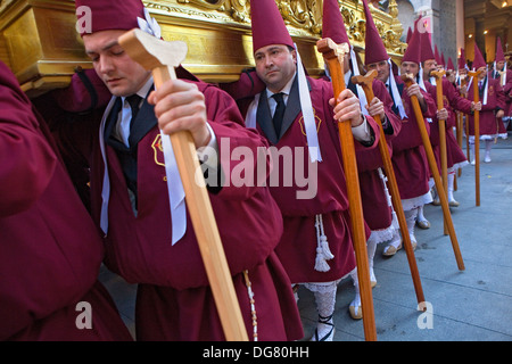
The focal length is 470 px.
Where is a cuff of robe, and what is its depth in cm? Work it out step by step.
Pixel: (209, 151)
Opposite edges: (208, 123), (209, 168)
Apparent size = sqrt((209 - 208)**2 + (168 - 123)**2) = 45 px
Real size ~ 11.7 cm
Distance from the camera = focal length * real size / apparent size = 470 * 11.7 / 45 = 122.2 cm
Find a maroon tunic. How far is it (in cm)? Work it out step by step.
Pixel: (182, 261)
Opposite edges: (73, 90), (259, 338)
Apparent size = sqrt((259 - 73)**2 + (338 - 90)**2) = 310 px
Real size ~ 91.4 cm
Distance from the camera = focal length * real size / apparent size = 470 * 91.4 / 310 = 138.6 cm
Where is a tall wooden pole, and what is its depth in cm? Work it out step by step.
Pixel: (353, 188)
Opposite edges: (328, 38), (373, 340)
Apparent size = sqrt((373 - 328)**2 + (340 - 38)**2) = 305 px
Real size ~ 108.9 cm
Distance from the camera = focal length * real size / apparent size = 470 * 108.9 / 305 = 167.8 cm
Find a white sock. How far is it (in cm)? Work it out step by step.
Pixel: (411, 222)
Opposite edges: (411, 209), (412, 241)
Apparent size = sqrt((412 - 411)**2 + (241 - 209)**2) = 32 px
Real size ~ 21.9 cm
Distance from the camera = focal length * real size / apparent size = 470 * 21.9 / 32 = 321.7 cm
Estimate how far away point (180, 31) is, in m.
1.804
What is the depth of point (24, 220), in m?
1.177
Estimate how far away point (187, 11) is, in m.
1.823
